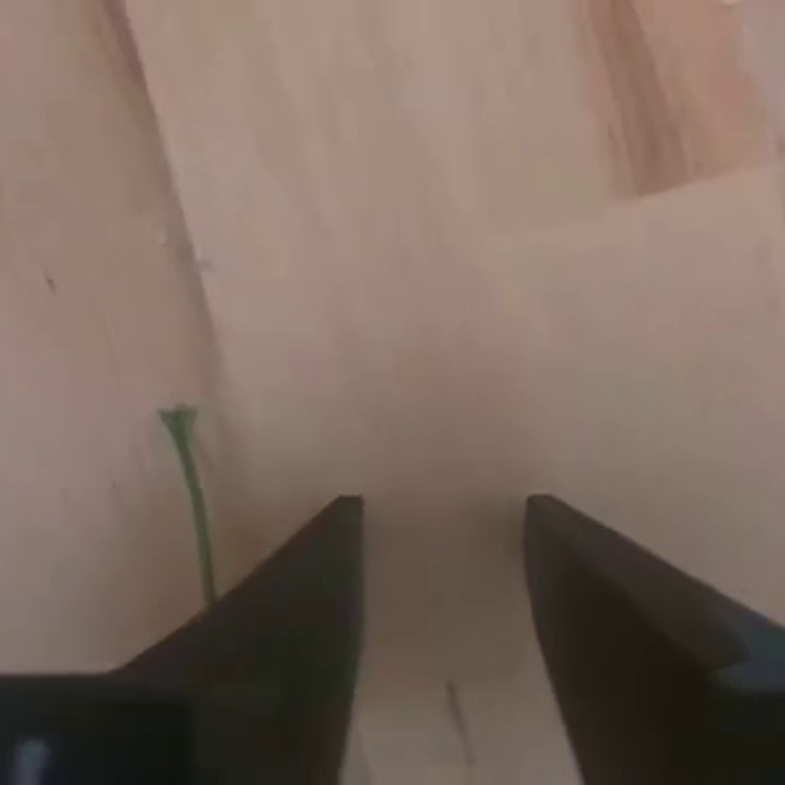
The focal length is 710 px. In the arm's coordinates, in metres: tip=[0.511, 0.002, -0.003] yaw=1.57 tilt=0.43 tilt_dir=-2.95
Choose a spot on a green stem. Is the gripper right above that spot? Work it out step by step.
Green stem: pixel (177, 417)
Going straight down, the gripper lands at: (453, 516)
Error right in the picture ≈ -0.044 m
Error up in the picture ≈ 0.016 m
Picture right, in the arm's axes = (cos(yaw), sin(yaw)) = (cos(1.57), sin(1.57)) = (0.001, 1.000)
Picture up, in the arm's axes = (-sin(yaw), cos(yaw)) = (-1.000, 0.001)
Move = error right * picture right + error up * picture up = -0.044 * (0.001, 1.000) + 0.016 * (-1.000, 0.001) = (-0.016, -0.044) m
Target = tip + move = (0.511, 0.002) + (-0.016, -0.044) = (0.495, -0.042) m
Length of the move = sqrt((-0.016)^2 + (-0.044)^2) = 0.047 m
Lined up (within 0.02 m)? 0.047 >= 0.02, so no
